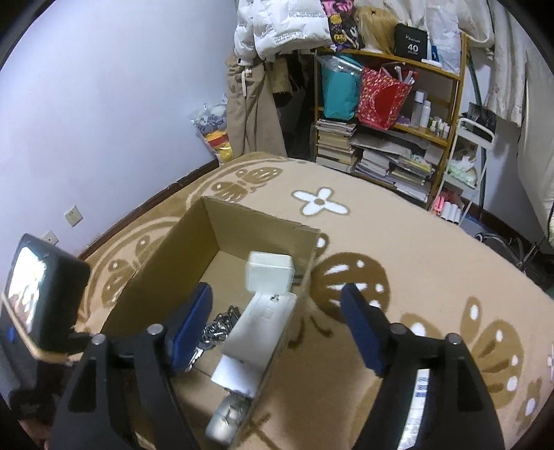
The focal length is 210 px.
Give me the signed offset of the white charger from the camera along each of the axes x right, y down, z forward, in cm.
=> (-0.8, 4.8, 22.8)
